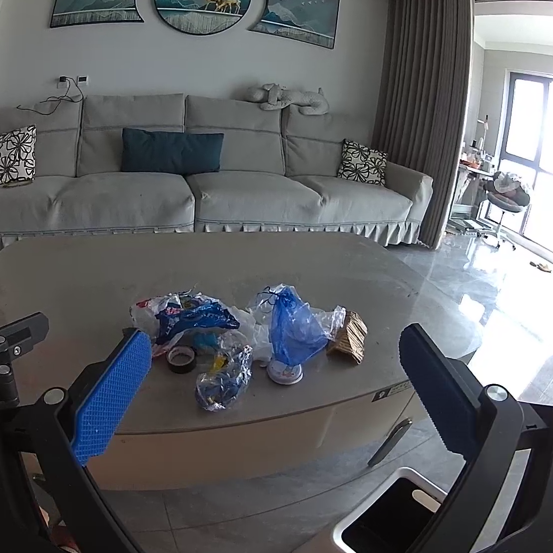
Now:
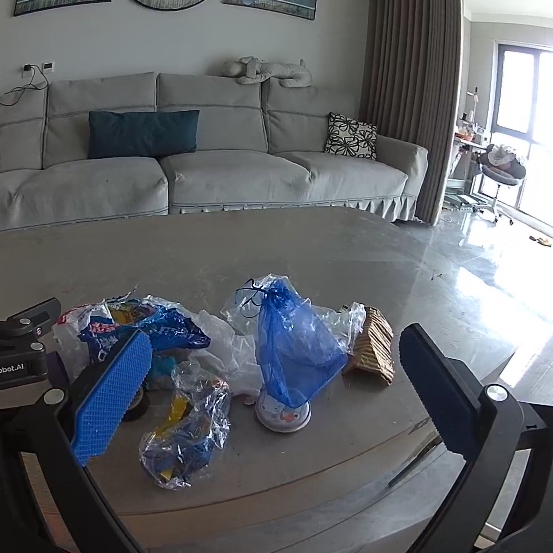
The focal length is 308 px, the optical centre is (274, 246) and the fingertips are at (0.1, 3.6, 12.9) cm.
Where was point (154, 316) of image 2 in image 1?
[205, 306]
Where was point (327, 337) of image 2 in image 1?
[317, 328]
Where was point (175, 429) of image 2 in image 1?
[218, 372]
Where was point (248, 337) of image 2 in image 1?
[264, 326]
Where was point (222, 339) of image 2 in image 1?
[247, 324]
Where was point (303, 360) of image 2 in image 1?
[301, 341]
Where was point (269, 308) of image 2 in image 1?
[279, 306]
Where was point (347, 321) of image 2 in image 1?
[331, 318]
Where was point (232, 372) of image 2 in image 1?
[253, 346]
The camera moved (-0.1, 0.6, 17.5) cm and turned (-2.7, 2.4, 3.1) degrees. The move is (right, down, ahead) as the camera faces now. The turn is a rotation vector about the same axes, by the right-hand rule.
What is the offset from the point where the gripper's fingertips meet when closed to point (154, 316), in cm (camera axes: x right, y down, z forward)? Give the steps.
In image 1: (205, 306)
Lens distortion: too large to triangulate
Depth ≈ 28.7 cm
Right of the camera ≈ -12.1 cm
Down from the camera ≈ 7.0 cm
From the fingertips = (right, down, depth) − fingertips = (-12.1, 7.0, 28.7) − (0.1, 3.6, 12.9) = (-12.2, 3.4, 15.8) cm
Is that point where the fingertips would close? no
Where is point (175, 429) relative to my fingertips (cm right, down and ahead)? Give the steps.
In image 1: (218, 372)
Lens distortion: too large to triangulate
Depth ≈ 20.3 cm
Right of the camera ≈ -7.8 cm
Down from the camera ≈ 14.5 cm
From the fingertips = (right, down, depth) − fingertips = (-7.8, 14.5, 20.3) − (0.1, 3.6, 12.9) = (-7.9, 10.9, 7.4) cm
Is that point where the fingertips would close? no
